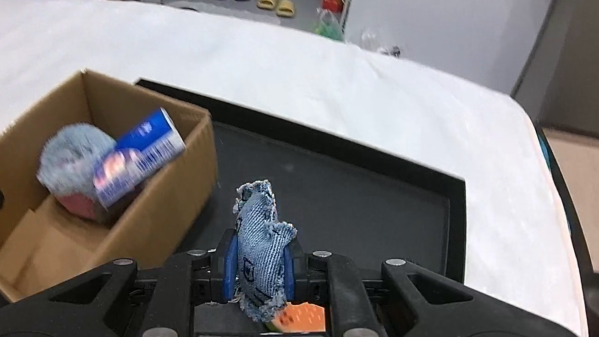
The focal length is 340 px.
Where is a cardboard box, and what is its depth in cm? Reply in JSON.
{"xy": [26, 247], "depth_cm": 25.8}
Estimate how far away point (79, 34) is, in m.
0.602
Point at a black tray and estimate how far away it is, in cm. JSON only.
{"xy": [365, 204], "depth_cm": 34.3}
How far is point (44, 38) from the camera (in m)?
0.592
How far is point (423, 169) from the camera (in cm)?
34.5
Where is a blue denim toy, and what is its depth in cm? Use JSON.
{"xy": [263, 237], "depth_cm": 12.1}
